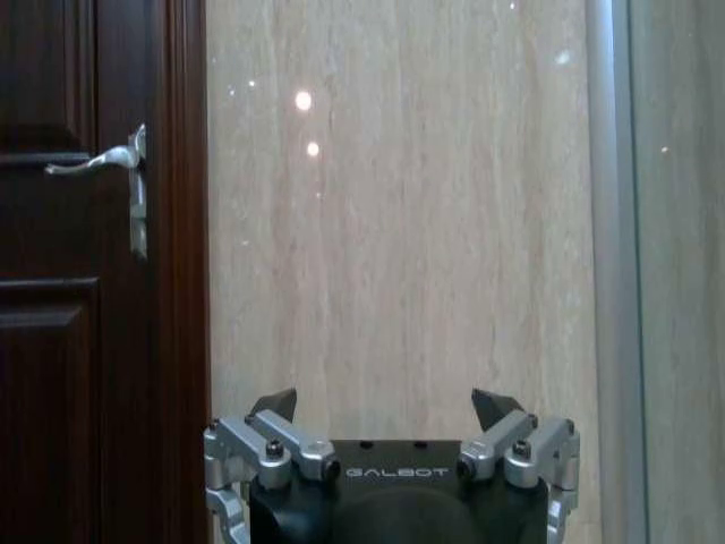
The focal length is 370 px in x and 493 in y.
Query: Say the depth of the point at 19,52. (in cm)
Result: About 52.1 cm.
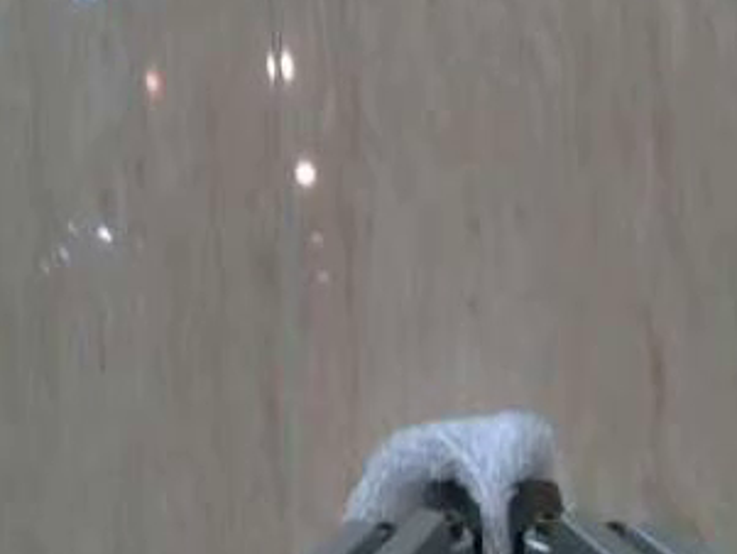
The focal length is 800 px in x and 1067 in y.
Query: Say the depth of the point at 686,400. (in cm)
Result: About 23.9 cm.
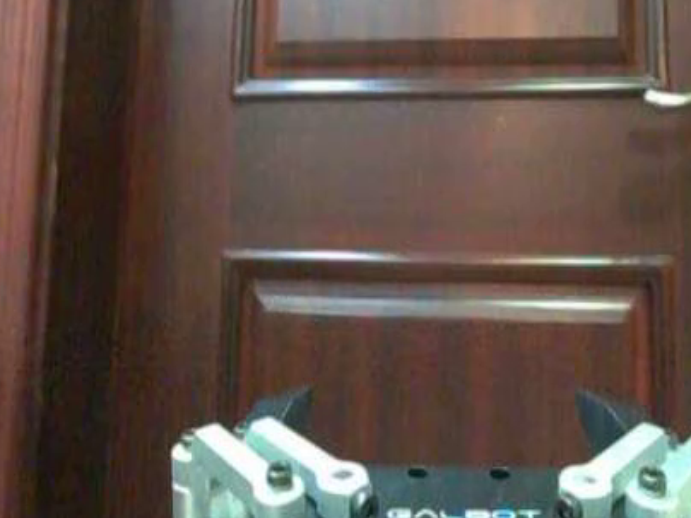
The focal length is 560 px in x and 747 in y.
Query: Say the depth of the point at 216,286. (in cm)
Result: About 59.1 cm.
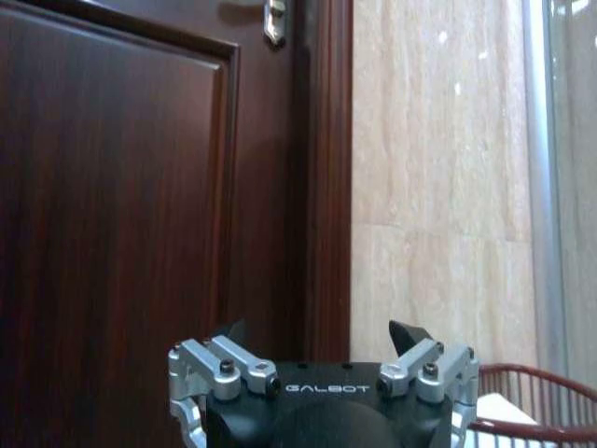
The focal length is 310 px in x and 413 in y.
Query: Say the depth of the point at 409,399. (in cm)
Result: About 11.8 cm.
